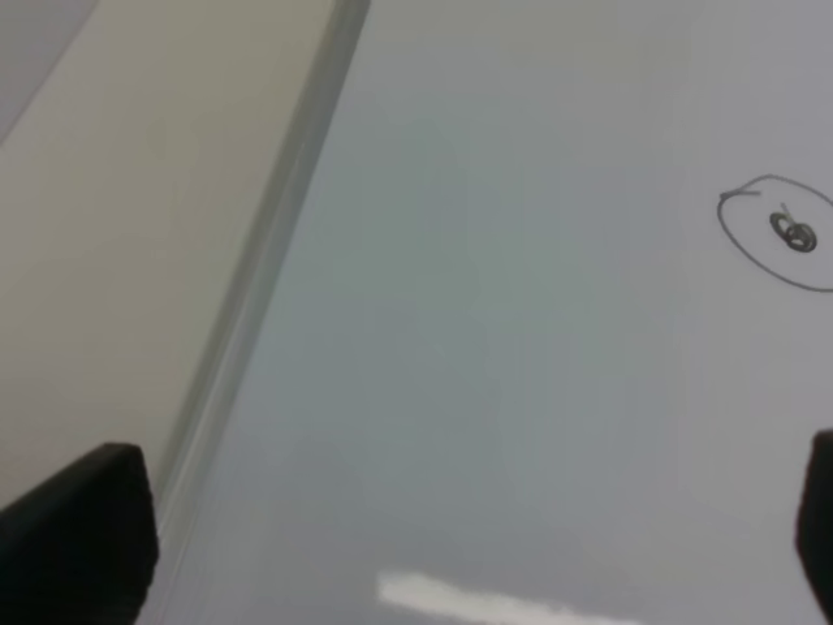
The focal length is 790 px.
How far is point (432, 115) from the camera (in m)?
0.465
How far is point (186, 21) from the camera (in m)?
0.489
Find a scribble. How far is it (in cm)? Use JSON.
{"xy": [785, 233], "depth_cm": 44.2}
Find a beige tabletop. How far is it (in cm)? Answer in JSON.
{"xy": [119, 194], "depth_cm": 41.7}
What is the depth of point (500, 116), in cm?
46.9
